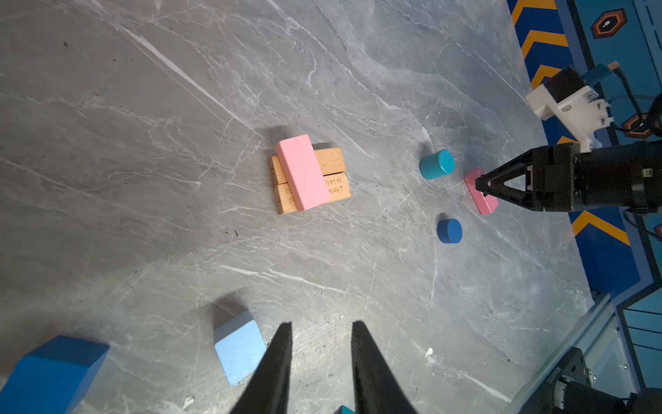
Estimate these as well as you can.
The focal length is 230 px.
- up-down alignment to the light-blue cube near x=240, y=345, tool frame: 2.7in down.
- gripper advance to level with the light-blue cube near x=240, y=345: 1.7in.
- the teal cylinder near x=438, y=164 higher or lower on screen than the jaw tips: Higher.
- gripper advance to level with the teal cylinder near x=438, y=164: 8.4in.
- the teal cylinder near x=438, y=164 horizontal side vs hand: Right.
